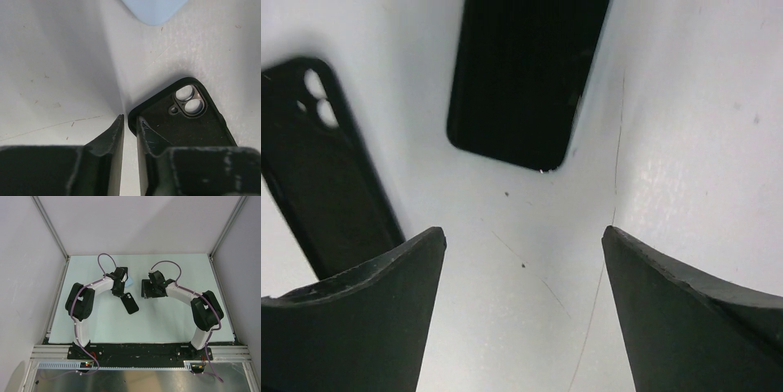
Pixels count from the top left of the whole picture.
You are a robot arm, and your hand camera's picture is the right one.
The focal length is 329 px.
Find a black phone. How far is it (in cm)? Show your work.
Position in the image: (523, 80)
Edge pixels: (457, 56), (584, 88)
Span in the image = √((584 - 457)² + (88 - 56)²) = 131 px
Physical span ≈ 7.2 cm
Distance = focal length × physical span / span in the image = 329 × 7.2 / 131 = 18.1 cm
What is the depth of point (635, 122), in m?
0.18
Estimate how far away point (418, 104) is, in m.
0.20
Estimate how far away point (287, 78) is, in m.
0.20
